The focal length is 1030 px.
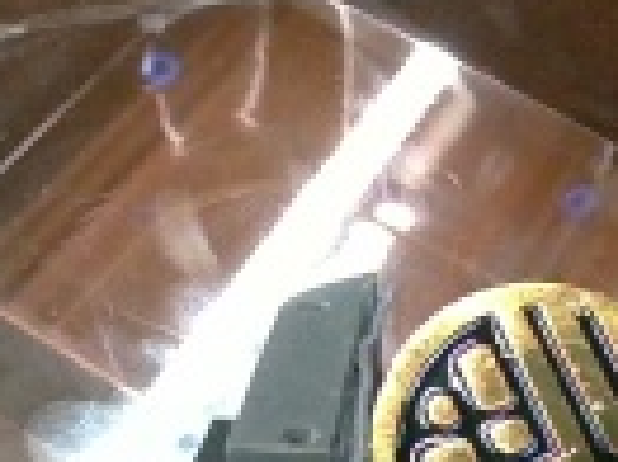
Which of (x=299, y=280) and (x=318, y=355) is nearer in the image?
(x=318, y=355)

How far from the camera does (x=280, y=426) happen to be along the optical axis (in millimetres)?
77

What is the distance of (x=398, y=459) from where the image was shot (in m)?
0.09

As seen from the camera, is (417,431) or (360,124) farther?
(360,124)

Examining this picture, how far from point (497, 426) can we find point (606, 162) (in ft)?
0.50

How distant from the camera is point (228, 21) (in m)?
0.25

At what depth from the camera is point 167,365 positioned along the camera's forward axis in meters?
0.20

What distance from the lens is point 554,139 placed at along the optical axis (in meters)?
0.23

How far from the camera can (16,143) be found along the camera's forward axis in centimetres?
22.1

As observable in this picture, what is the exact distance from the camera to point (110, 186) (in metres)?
0.22

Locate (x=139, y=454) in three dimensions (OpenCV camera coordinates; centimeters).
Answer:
(-3.0, 4.1, 19.0)

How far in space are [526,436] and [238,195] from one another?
0.468 feet

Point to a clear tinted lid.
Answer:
(35, 214)

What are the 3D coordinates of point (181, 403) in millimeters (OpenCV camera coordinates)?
(-24, 33, 198)

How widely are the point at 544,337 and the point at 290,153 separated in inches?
5.60

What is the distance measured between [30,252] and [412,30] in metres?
0.10

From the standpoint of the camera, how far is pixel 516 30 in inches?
8.89
